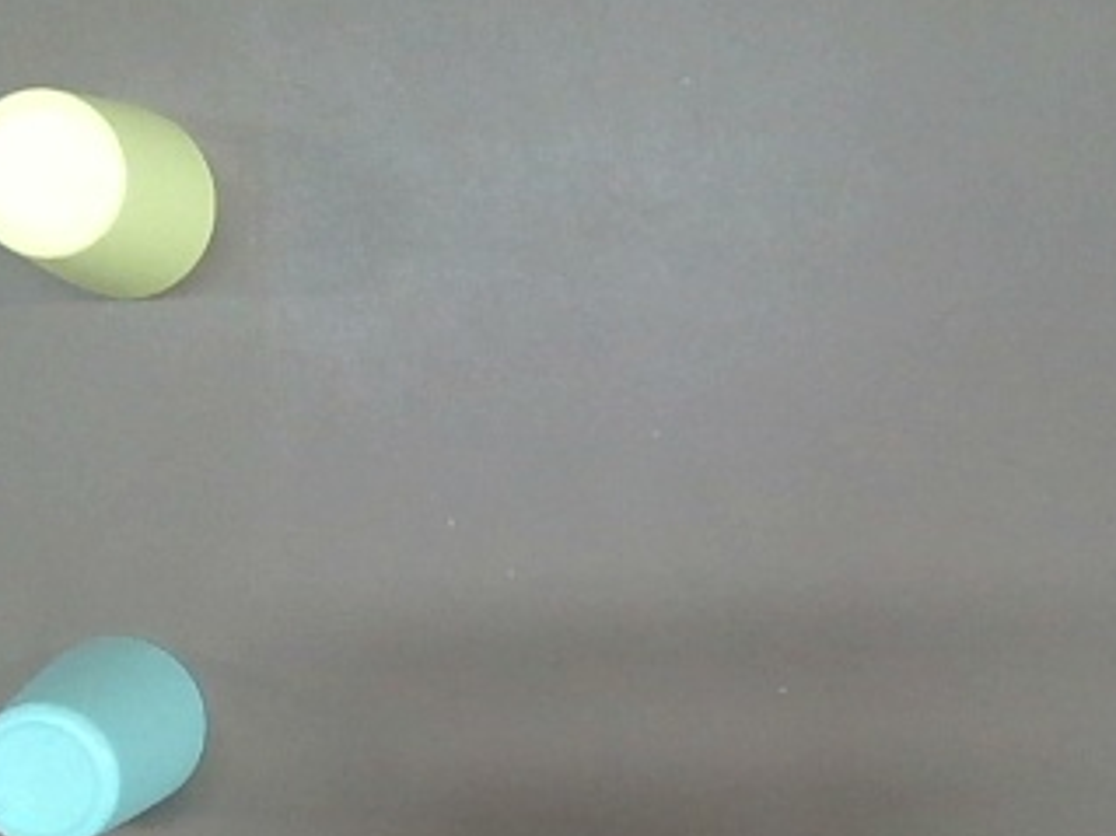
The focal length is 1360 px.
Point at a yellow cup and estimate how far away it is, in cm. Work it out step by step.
Location: (96, 187)
Opposite edges: (48, 267), (130, 105)
Apparent size = √((130 - 48)² + (267 - 105)²) = 182 px
Physical size ≈ 6.5 cm
Depth = focal length · physical size / apparent size = 1360 · 6.5 / 182 = 48.6 cm
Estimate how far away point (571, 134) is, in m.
0.536
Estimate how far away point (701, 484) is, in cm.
55.6
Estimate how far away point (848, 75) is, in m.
0.531
